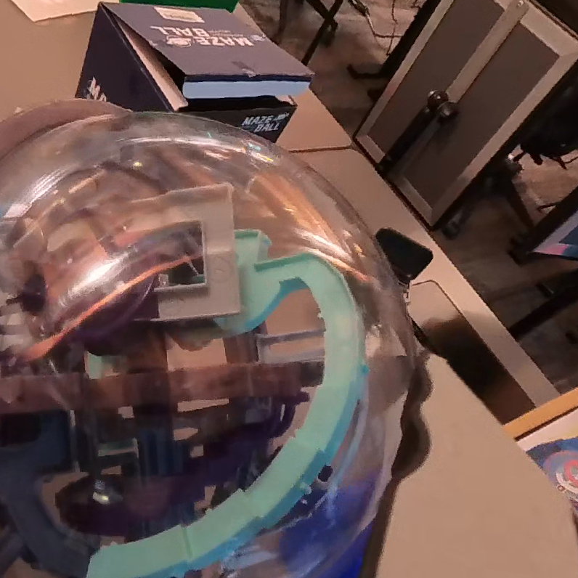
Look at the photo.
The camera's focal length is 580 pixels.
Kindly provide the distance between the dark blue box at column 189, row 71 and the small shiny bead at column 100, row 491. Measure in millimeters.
Looks like 519 millimeters.
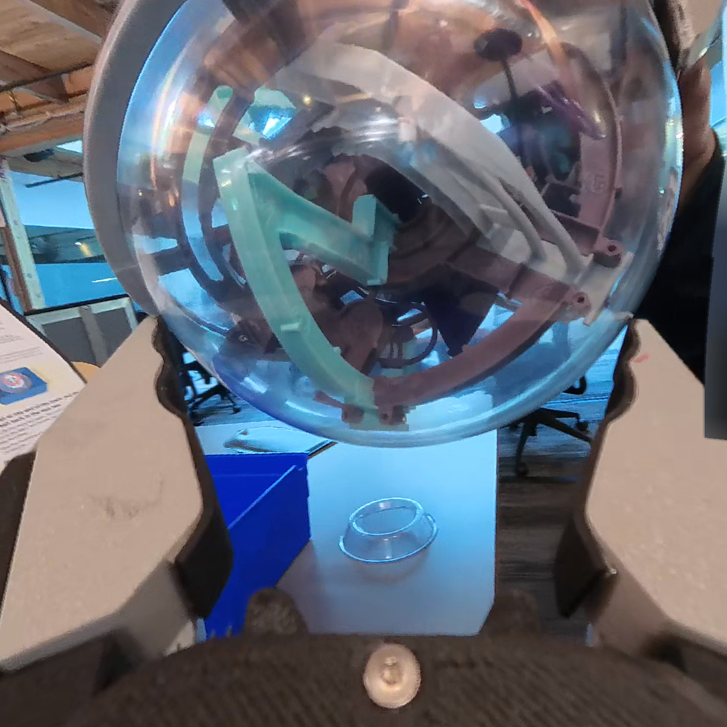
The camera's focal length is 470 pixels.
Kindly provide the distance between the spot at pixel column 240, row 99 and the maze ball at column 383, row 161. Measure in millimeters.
Looks like 31 millimeters.
